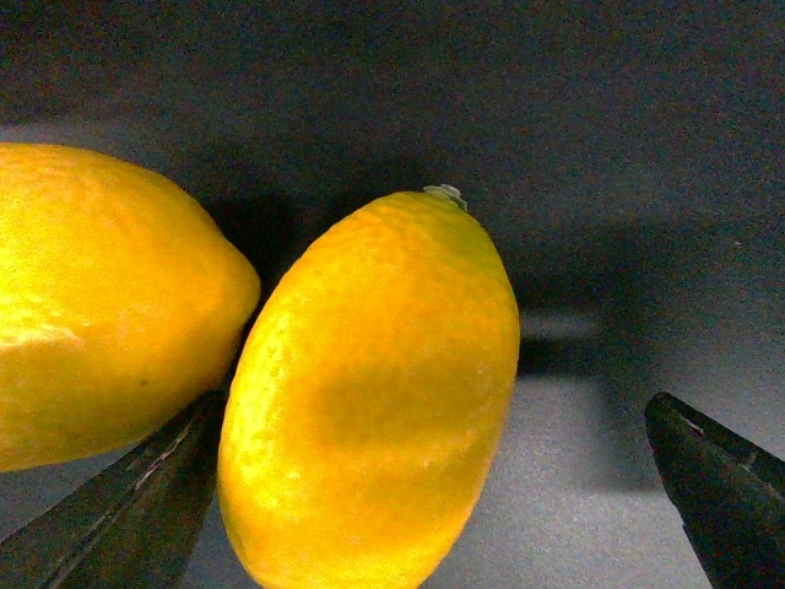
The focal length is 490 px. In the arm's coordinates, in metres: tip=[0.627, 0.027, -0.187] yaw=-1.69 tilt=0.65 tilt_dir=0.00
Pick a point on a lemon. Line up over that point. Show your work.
Lemon: pixel (368, 393)
Going straight down, the gripper lands at: (431, 410)
Gap right in the picture ≈ -0.010 m
Gap up in the picture ≈ 0.005 m
Picture right, in the arm's axes = (cos(yaw), sin(yaw)) = (cos(-1.69), sin(-1.69)) = (-0.119, -0.993)
Picture up, in the arm's axes = (-sin(yaw), cos(yaw)) = (0.993, -0.119)
Move = gap right × picture right + gap up × picture up = -0.010 × (-0.119, -0.993) + 0.005 × (0.993, -0.119) = (0.006, 0.009) m
New position = tip + move = (0.627, 0.027) + (0.006, 0.009) = (0.633, 0.036) m
Distance to move = √(0.006² + 0.009²) = 0.011 m
Lined up before the move (within 0.02 m)? 0.011 < 0.02, so yes
